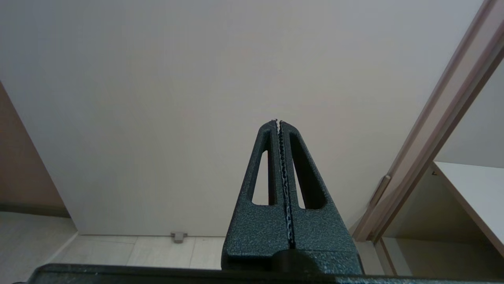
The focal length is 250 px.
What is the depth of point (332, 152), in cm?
65.3
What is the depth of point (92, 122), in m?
0.579
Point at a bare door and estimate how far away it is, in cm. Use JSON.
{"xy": [157, 98], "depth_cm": 54.7}
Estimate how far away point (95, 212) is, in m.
0.781
